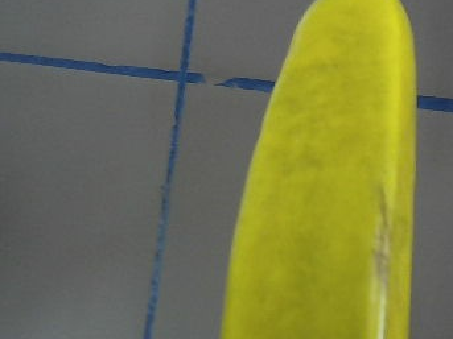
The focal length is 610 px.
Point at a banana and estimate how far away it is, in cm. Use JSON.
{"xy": [316, 302], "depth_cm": 11.4}
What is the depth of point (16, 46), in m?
0.729
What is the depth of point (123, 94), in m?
0.628
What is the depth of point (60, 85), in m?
0.683
